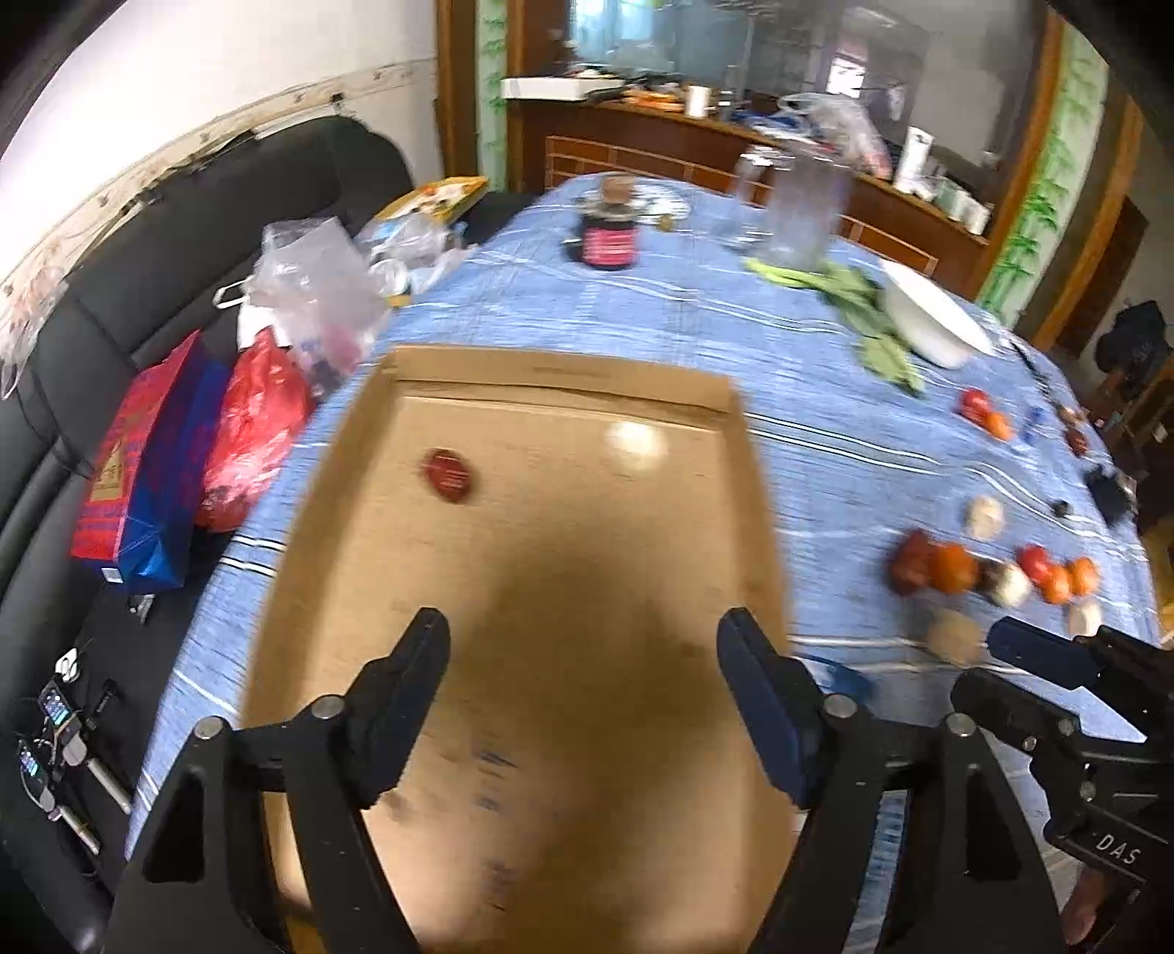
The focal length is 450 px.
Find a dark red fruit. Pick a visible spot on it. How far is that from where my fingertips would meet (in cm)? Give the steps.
Where the fingertips would meet: at (584, 611), depth ≈ 13.1 cm
Dark red fruit: at (450, 475), depth ≈ 20.5 cm
Ahead = object depth − fingertip depth = 20.5 − 13.1 = 7.4 cm
Right of the fingertips ≈ -6.3 cm
Down from the fingertips ≈ -4.3 cm
Distance = √(ahead² + right² + down²) = √(7.4² + (-6.3)² + (-4.3)²) = 10.6 cm
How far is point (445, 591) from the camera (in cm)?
19.1
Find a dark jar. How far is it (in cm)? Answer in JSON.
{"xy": [610, 235], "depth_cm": 34.4}
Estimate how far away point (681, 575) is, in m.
0.21
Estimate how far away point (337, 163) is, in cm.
74.3
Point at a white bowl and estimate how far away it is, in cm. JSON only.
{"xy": [936, 323], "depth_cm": 29.9}
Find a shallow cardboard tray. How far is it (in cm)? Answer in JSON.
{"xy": [558, 382], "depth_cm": 24.4}
